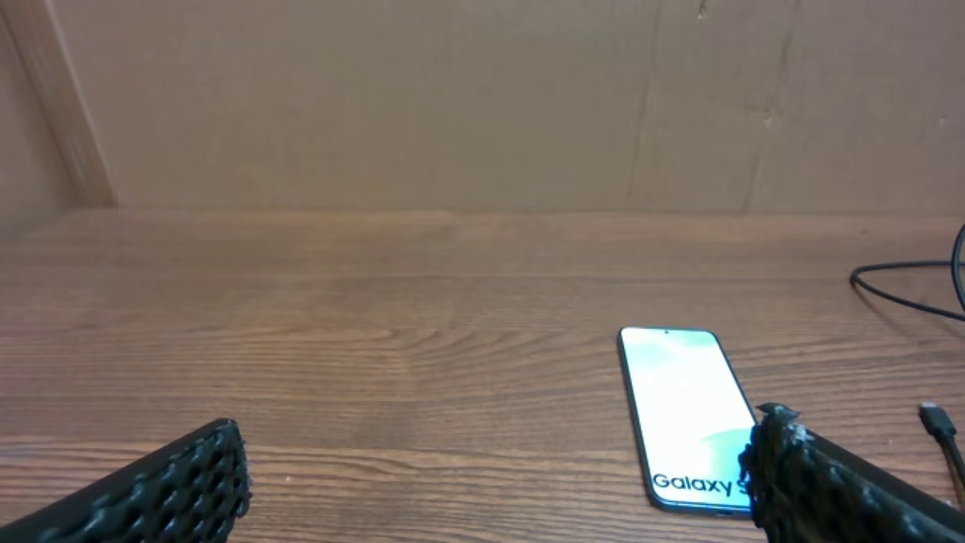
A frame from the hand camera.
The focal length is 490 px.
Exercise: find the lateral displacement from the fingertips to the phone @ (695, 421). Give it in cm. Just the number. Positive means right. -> 13.3
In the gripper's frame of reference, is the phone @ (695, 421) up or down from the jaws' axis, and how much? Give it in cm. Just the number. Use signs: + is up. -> -14.6
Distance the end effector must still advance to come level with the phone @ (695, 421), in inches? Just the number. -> 6.4
